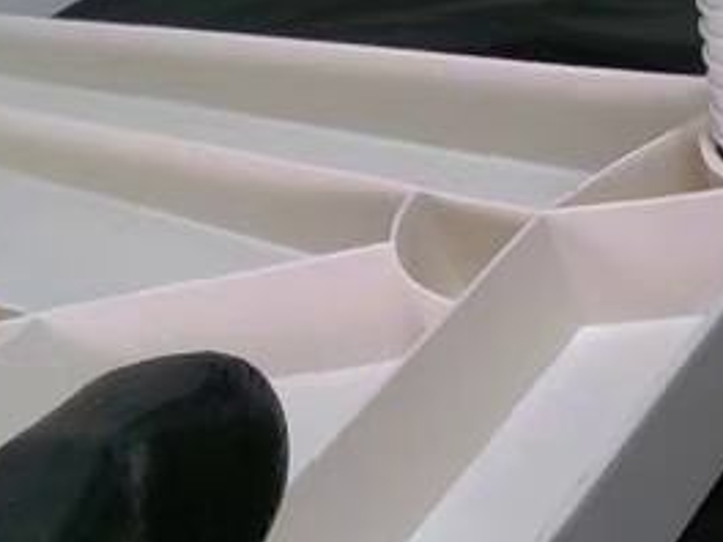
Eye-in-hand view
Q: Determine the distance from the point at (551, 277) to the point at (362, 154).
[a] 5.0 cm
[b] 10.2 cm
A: b
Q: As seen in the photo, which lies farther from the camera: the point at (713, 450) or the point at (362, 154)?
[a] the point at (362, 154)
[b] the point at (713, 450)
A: a
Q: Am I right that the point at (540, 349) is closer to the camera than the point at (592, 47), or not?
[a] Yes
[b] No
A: a
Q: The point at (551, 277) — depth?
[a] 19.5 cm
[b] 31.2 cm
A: a
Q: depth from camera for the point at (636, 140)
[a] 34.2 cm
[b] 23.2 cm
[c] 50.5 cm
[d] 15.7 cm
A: b
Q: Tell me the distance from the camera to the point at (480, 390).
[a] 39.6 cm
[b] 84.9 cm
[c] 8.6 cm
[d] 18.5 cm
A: d
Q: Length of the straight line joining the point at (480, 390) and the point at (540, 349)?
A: 1.5 cm
